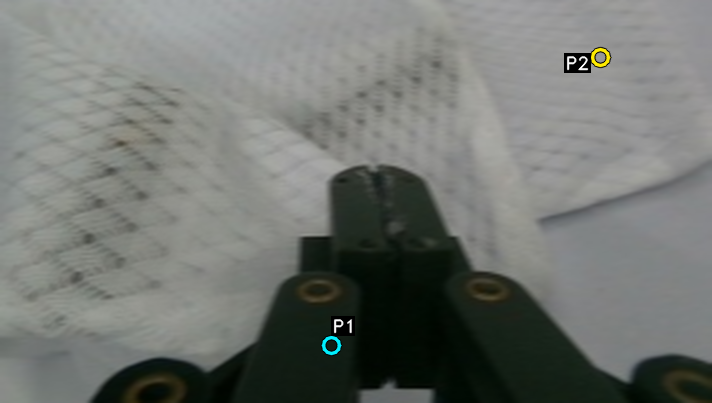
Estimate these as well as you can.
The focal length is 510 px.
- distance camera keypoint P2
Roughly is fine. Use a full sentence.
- Along the camera's viewing axis, keypoint P2 is 16 cm out.
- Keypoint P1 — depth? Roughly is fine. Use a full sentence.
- The range from the camera to keypoint P1 is 6 cm.
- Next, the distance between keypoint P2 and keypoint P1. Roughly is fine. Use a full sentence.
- The estimated distance from keypoint P1 to keypoint P2 is 14 cm.
